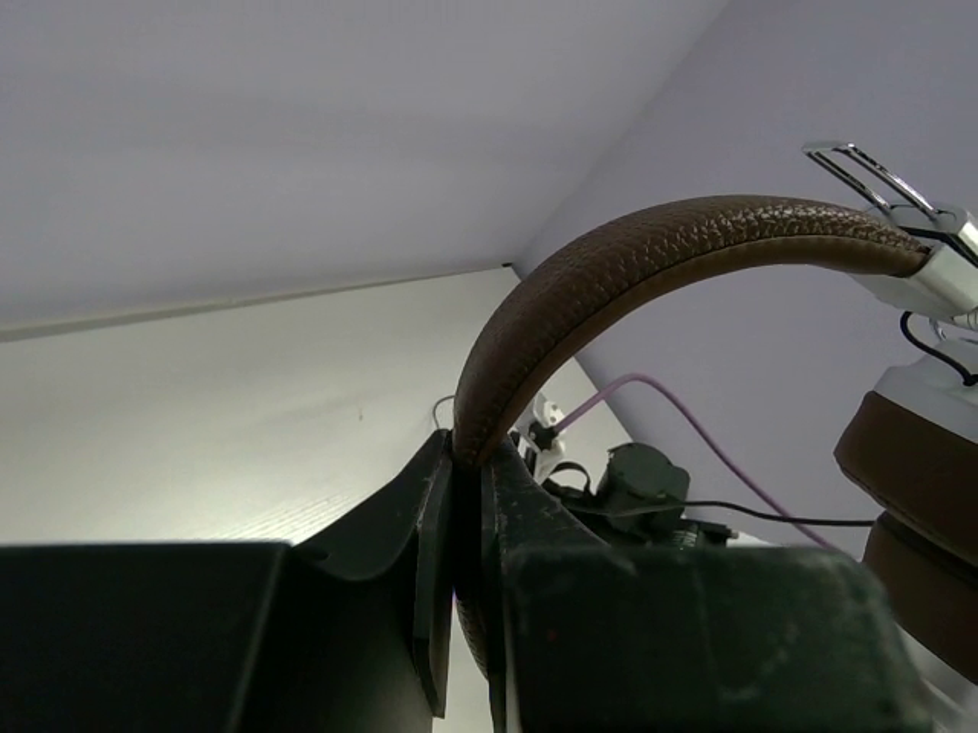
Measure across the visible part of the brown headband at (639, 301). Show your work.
Actual size ~ 8.3 cm
Endpoints: (458, 381), (848, 209)
Size in the image = sqrt((848 - 458)**2 + (381 - 209)**2) = 426 px
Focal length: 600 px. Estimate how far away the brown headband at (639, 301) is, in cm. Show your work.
Distance from the camera = focal length * actual size / size in the image = 600 * 8.3 / 426 = 11.7 cm
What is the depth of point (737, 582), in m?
0.033
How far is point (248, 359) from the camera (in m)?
0.714
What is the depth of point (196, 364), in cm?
67.7
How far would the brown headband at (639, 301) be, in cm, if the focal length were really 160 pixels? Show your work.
Distance from the camera = focal length * actual size / size in the image = 160 * 8.3 / 426 = 3.1 cm
